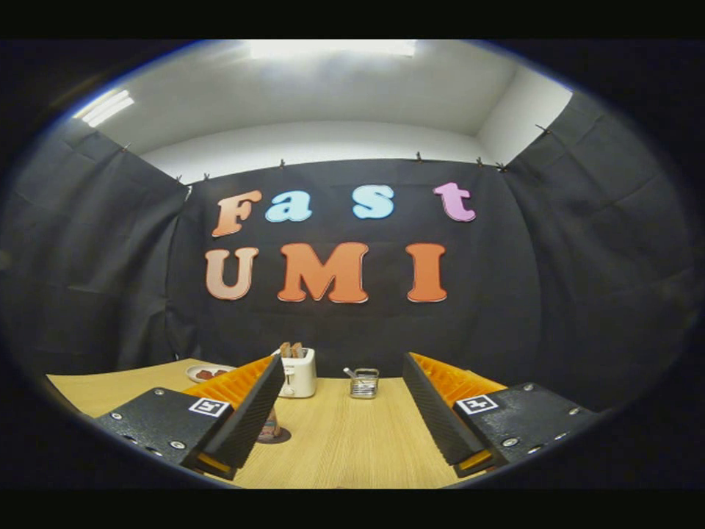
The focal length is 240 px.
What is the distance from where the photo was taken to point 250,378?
103mm

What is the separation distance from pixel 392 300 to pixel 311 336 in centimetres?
35.1

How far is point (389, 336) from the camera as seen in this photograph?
2.867 feet

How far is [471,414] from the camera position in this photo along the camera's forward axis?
0.060 metres

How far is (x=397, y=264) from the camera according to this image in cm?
93.5

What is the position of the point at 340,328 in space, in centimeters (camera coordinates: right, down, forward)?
(-4.5, 27.8, 88.8)

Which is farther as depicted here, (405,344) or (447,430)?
(405,344)

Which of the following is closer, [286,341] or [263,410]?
[263,410]

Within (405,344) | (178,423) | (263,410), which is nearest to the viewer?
(178,423)

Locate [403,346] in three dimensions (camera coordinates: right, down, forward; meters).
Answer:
(0.201, 0.359, 0.864)

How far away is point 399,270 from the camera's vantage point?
0.930 metres

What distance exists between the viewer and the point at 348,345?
0.870 meters

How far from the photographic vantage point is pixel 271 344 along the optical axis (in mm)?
885

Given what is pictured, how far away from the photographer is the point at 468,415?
0.060m

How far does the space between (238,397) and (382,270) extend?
0.867 metres

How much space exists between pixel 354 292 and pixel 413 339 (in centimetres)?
31.3

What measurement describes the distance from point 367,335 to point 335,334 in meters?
0.124

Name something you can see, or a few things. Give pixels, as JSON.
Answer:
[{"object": "white toaster", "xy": [299, 372]}, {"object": "dark round coaster", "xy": [278, 439]}, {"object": "wooden table", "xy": [337, 441]}, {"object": "small clear container", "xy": [363, 382]}, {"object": "white plate", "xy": [206, 372]}]
